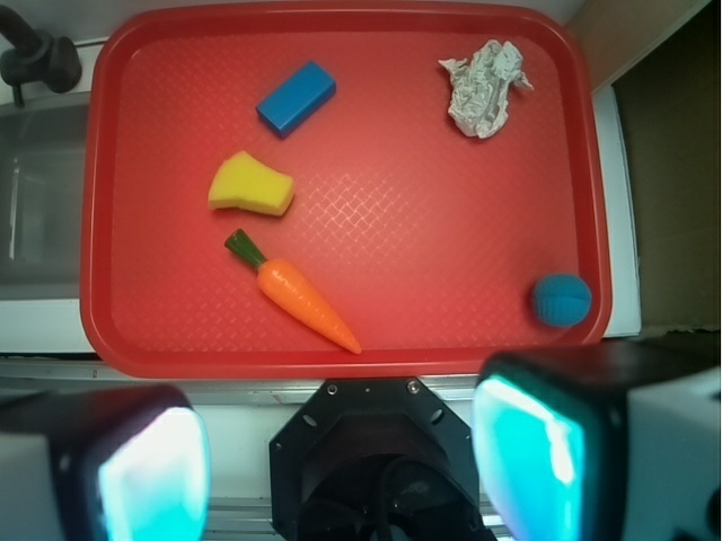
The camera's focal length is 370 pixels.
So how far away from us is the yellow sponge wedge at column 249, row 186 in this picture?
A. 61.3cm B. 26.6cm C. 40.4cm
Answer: B
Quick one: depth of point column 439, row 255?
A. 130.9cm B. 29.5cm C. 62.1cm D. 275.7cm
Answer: B
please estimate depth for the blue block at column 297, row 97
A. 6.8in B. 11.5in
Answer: B
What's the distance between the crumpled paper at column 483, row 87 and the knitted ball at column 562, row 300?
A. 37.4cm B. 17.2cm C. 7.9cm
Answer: B
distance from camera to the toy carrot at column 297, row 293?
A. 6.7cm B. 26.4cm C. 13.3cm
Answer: B
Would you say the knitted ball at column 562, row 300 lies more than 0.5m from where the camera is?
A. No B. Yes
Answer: A
